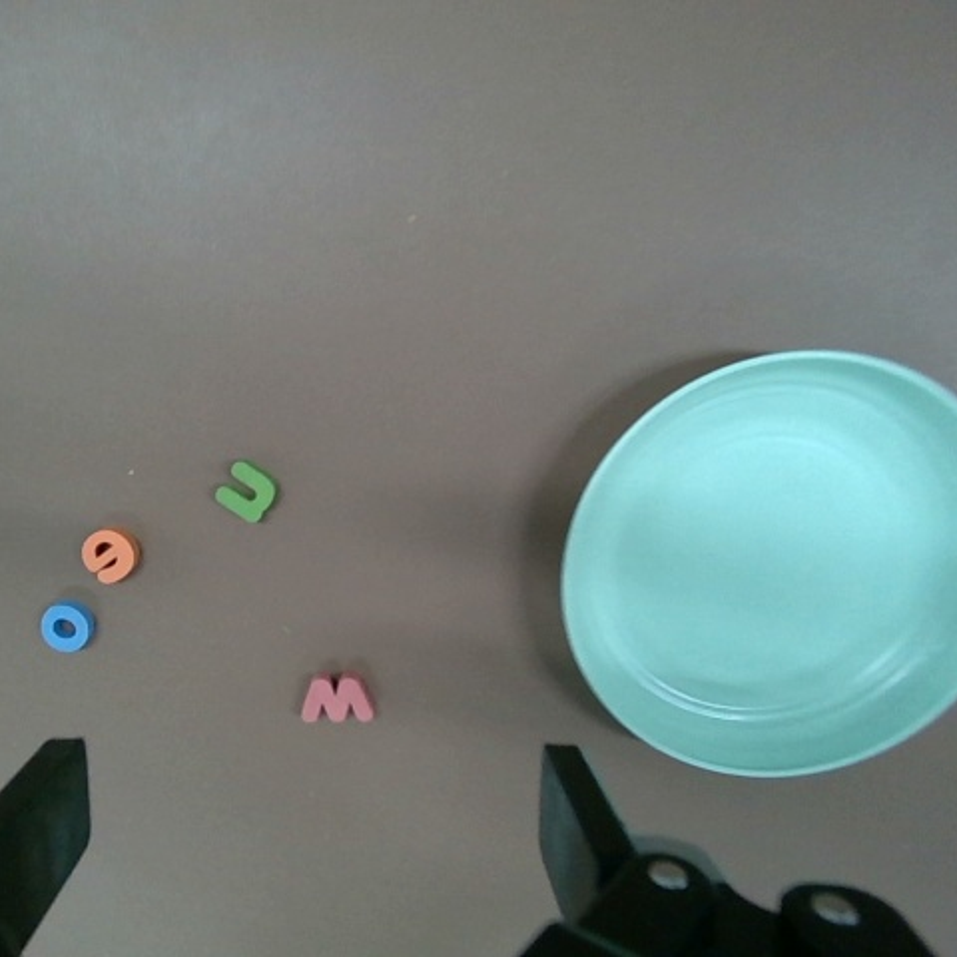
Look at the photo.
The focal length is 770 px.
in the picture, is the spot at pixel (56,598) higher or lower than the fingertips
The spot at pixel (56,598) is higher in the picture.
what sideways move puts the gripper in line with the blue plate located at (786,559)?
It comes to 206 millimeters to the right.
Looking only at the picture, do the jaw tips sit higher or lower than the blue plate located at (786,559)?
The jaw tips are lower in the picture.
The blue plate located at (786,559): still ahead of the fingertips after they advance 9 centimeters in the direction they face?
Yep
